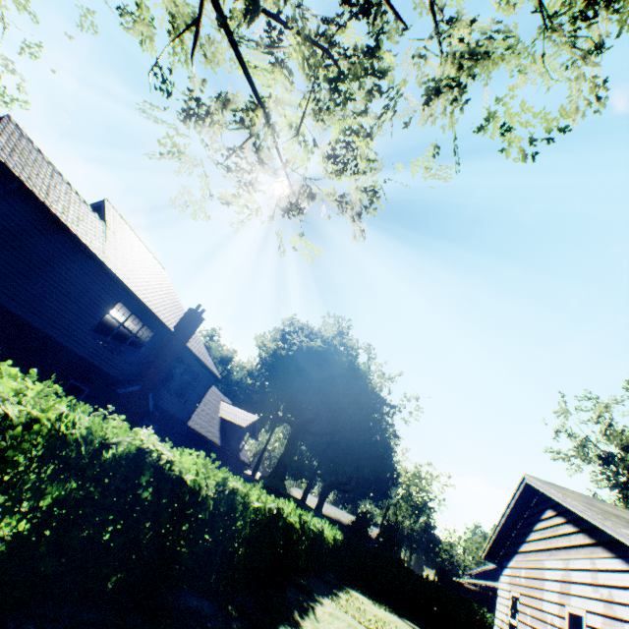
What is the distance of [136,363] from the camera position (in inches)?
630

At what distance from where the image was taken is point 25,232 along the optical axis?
36.3ft

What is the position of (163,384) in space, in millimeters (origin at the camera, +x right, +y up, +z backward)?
(-13086, -6096, -27281)

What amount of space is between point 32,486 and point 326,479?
2765 inches

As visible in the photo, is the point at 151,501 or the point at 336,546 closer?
the point at 151,501

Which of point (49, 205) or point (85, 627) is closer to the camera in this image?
point (85, 627)

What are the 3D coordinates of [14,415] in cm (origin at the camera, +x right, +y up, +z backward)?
(-323, -108, -338)

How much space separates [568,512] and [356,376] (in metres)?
47.0

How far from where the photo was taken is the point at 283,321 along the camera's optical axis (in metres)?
65.7

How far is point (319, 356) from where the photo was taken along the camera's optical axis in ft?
162

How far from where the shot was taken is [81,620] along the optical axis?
14.6 ft

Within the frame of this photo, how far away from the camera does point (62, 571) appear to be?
4.67 meters

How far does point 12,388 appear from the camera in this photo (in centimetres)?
374

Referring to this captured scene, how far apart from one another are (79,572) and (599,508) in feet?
32.5

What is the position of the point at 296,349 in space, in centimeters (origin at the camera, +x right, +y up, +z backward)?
(-293, -562, -5069)

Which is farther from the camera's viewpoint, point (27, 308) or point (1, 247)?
point (27, 308)

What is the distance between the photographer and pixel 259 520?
1000 cm

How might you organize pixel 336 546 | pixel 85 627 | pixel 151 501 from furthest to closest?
1. pixel 336 546
2. pixel 151 501
3. pixel 85 627

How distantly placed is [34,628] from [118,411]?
41.2 ft

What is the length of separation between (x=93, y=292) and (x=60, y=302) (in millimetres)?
1284

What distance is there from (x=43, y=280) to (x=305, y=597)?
1523 centimetres

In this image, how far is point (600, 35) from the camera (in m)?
5.41

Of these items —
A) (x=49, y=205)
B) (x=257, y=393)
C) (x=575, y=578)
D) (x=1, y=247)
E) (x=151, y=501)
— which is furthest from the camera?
(x=257, y=393)
